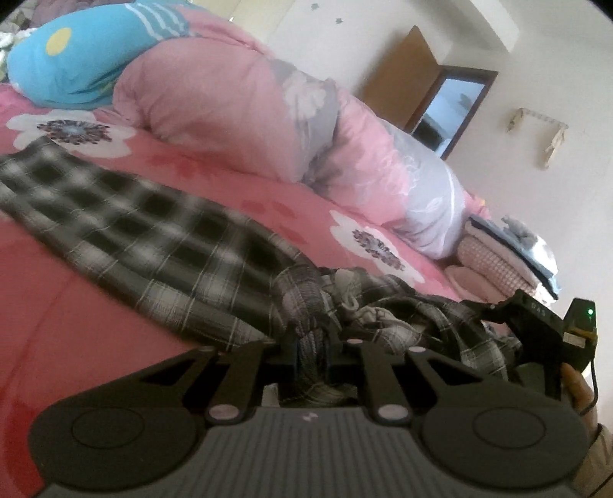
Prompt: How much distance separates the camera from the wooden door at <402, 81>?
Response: around 216.6 cm

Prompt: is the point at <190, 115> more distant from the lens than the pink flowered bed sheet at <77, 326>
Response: yep

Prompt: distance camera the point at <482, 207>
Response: around 83.2 cm

